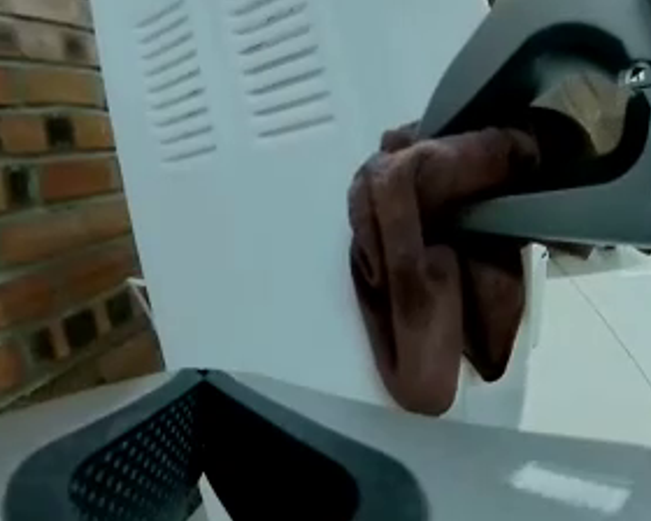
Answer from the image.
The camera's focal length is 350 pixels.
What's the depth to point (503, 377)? I'd estimate 22 centimeters.
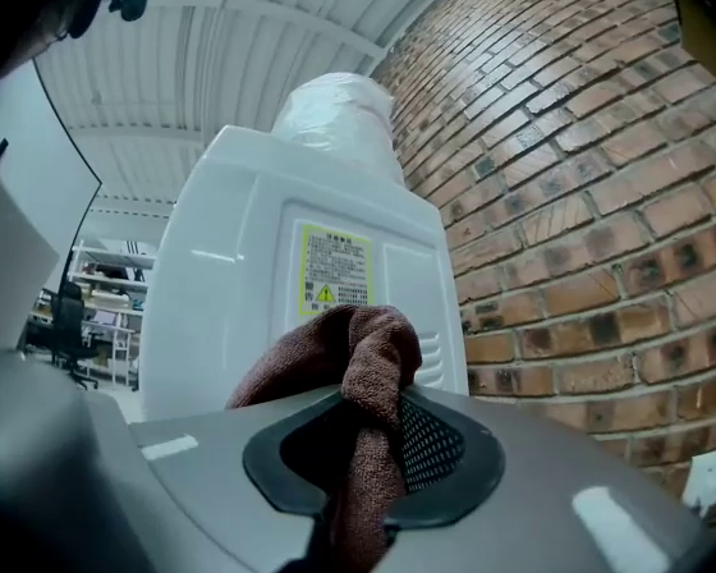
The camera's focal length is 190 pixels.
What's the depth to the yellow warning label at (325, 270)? I'd estimate 14 centimeters.
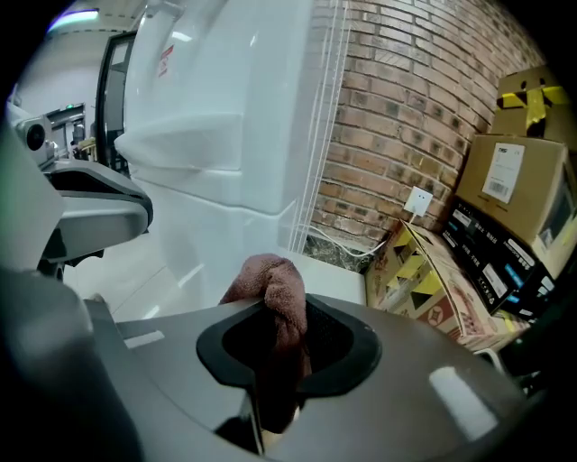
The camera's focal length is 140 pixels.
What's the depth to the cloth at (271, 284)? I'd estimate 9 centimeters.
